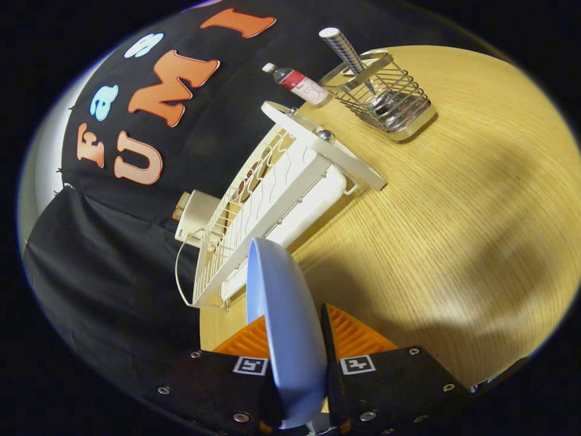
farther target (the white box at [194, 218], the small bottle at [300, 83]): The white box
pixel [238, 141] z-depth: 28.7 in
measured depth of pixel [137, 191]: 32.5 in
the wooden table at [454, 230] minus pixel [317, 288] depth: -4.1 in
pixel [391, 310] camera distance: 5.1 in
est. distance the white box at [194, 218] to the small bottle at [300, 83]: 20.6 in
